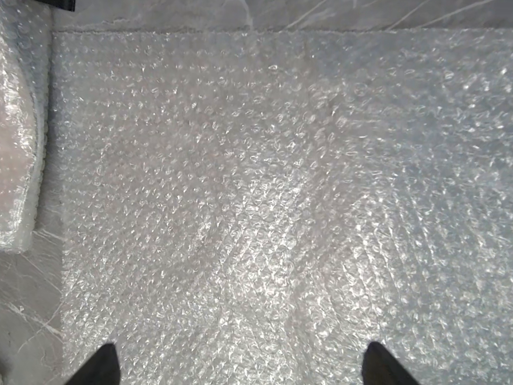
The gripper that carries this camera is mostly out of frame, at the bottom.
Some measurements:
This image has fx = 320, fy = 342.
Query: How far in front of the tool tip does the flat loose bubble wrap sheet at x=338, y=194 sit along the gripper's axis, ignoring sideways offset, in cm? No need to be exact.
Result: 13
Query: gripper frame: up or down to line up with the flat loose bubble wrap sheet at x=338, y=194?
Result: down
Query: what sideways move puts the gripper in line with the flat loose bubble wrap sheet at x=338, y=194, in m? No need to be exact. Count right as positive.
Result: +0.07
